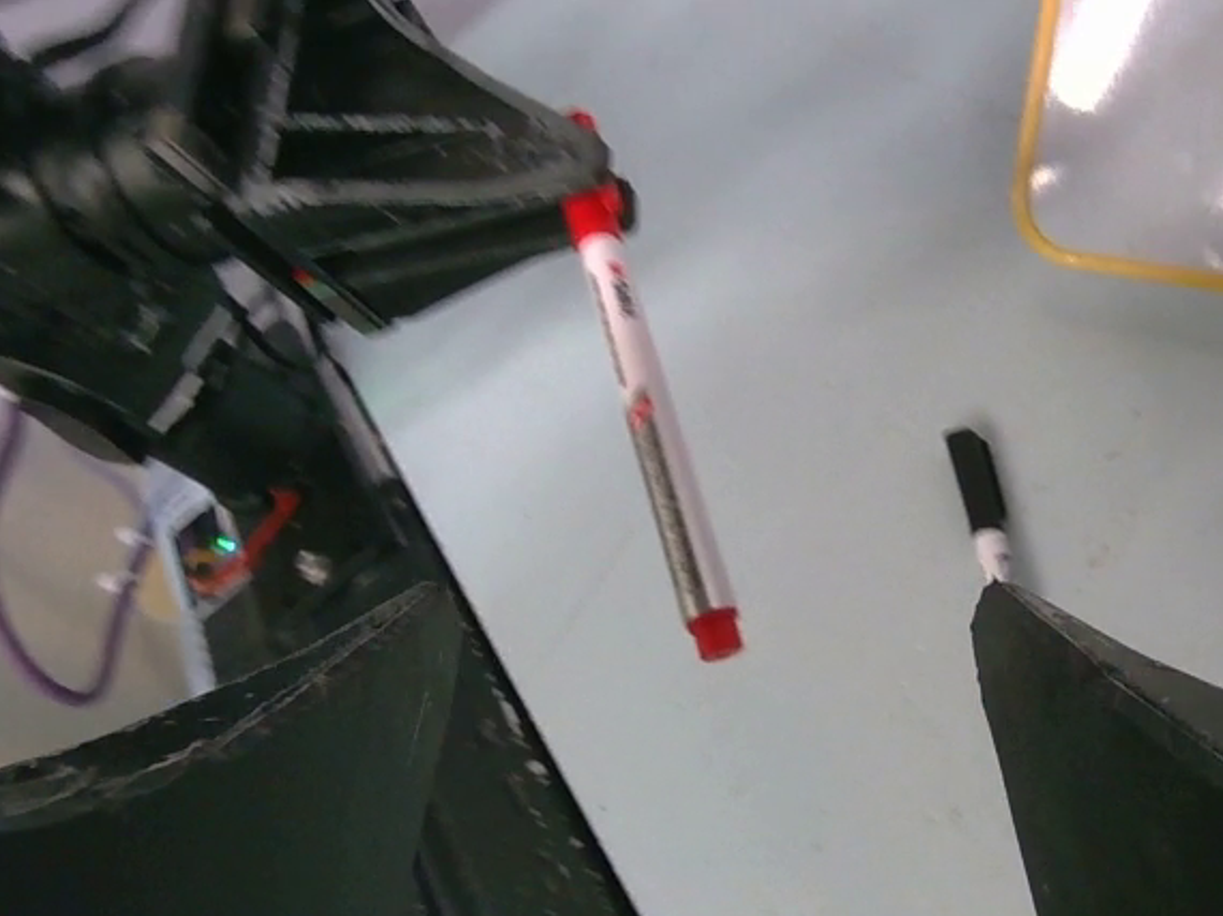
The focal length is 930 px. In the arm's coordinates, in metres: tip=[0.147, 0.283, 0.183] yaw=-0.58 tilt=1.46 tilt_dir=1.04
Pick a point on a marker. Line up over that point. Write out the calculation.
Marker: pixel (696, 569)
Spot straight below the gripper: (933, 824)
Offset right in the image ≈ -0.011 m
Offset up in the image ≈ 0.017 m
Image right, in the arm's axes = (cos(yaw), sin(yaw)) = (cos(-0.58), sin(-0.58)) = (0.836, -0.548)
Image up, in the arm's axes = (-sin(yaw), cos(yaw)) = (0.548, 0.836)
Move = offset right × image right + offset up × image up = -0.011 × (0.836, -0.548) + 0.017 × (0.548, 0.836) = (0.000, 0.020) m
Goal = tip + move = (0.147, 0.283) + (0.000, 0.020) = (0.147, 0.303) m
Length of the move = √(0.000² + 0.020²) = 0.02000 m
Lined up before moving (within 0.02 m)? 0.02000 ≥ 0.02, so no
